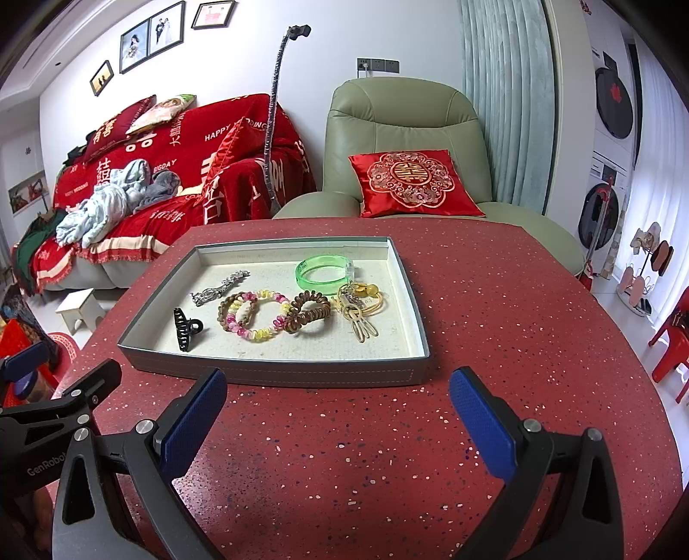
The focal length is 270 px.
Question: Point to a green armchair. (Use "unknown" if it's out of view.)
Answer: (405, 125)

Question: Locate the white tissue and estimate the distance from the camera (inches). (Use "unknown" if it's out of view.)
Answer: unknown

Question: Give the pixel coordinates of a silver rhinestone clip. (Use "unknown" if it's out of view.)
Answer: (221, 290)

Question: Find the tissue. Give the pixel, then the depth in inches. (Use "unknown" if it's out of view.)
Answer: unknown

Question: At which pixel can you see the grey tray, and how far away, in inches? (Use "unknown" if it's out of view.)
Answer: (276, 373), 8 in

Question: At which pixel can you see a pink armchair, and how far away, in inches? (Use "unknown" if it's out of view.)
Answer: unknown

